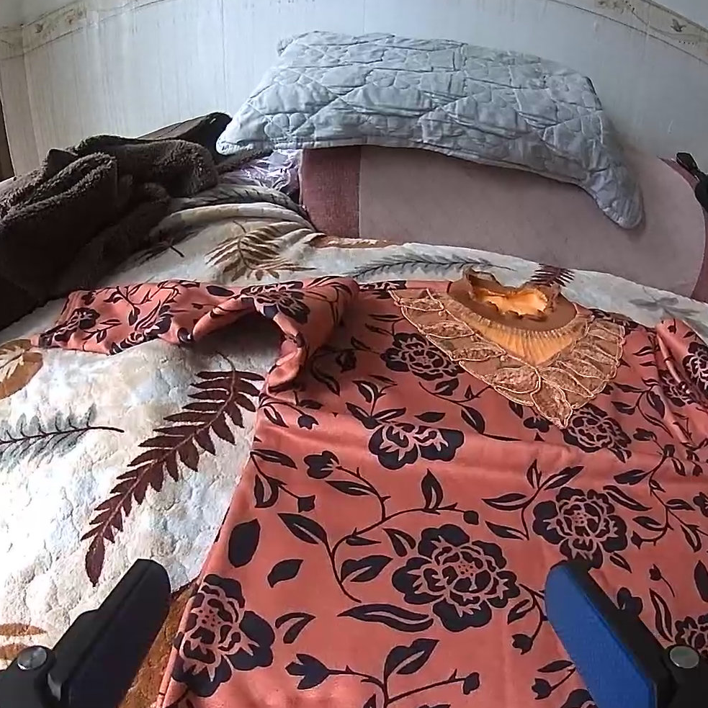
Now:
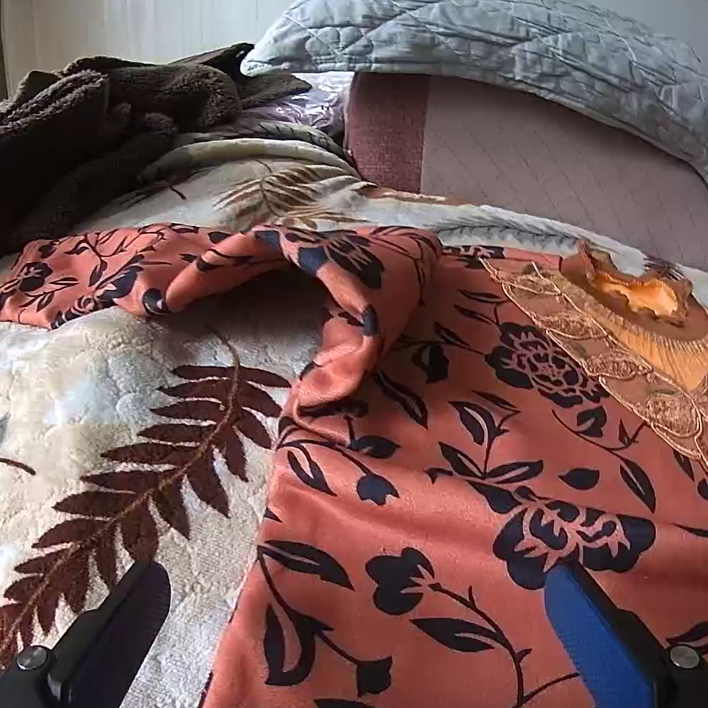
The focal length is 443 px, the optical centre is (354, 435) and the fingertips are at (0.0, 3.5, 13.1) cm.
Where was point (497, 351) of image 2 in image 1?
[388, 351]
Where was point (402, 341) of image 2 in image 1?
[326, 350]
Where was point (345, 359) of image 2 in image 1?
[291, 360]
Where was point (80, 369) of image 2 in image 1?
[144, 375]
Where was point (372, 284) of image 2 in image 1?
[301, 321]
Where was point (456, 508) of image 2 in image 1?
[347, 428]
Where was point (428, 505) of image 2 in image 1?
[333, 427]
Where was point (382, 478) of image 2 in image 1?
[310, 416]
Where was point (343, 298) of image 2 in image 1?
[286, 330]
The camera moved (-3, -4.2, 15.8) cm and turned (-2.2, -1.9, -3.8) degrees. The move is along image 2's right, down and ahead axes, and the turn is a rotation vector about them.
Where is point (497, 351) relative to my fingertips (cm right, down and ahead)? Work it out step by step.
In image 1: (388, 351)
Lens distortion: too large to triangulate
Estimated depth ≈ 23.4 cm
Right of the camera ≈ 7.9 cm
Down from the camera ≈ -4.7 cm
Offset = (right, down, depth) − fingertips = (7.9, -4.7, 23.4) − (0.0, 3.5, 13.1) = (7.9, -8.2, 10.3) cm
If I closed now, would that point be between the fingertips? no
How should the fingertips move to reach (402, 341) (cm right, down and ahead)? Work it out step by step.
In image 1: (326, 350)
Lens distortion: small
Corrected for the turn = (326, 350) rotated by (2.2, 1.9, 3.8) degrees = (347, 331)
Disparity in x = 347 − 402 = -55 px
Pixels from centre = 347 − 354 = -7 px
Depth = (focal length × move right − pixels from centre × move ahead) ÷ disparity = (443 × (-3) − (-7) × 15.8) ÷ (-55) = (-1329 − (-110.6)) ÷ (-55) = -1218.4 ÷ (-55) = 22.2 cm
Right of the camera = (x − centre x) × depth ÷ focal length = (402 − 354) × 22.2 ÷ 443 = 2.4 cm
Down from the camera = (y − centre y) × depth ÷ focal length = (341 − 435) × 22.2 ÷ 443 = -4.7 cm
Offset = (right, down, depth) − fingertips = (2.4, -4.7, 22.2) − (0.0, 3.5, 13.1) = (2.4, -8.2, 9.1) cm
If I closed now, would that point be between the fingertips? no
